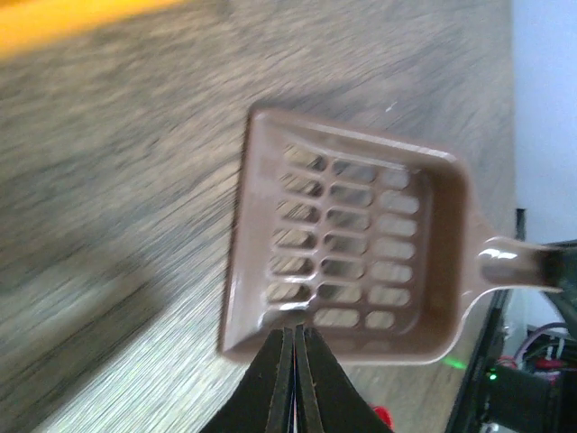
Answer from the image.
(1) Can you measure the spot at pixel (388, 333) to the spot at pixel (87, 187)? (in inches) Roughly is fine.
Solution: 5 in.
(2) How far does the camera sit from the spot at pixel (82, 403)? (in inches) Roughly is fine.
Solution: 3 in.
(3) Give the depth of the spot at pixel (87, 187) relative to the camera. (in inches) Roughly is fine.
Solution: 3 in.
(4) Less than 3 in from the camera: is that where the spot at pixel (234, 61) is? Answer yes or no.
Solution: No.
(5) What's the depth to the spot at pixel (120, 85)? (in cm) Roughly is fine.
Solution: 9 cm.
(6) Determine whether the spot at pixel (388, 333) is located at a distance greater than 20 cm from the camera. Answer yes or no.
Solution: No.
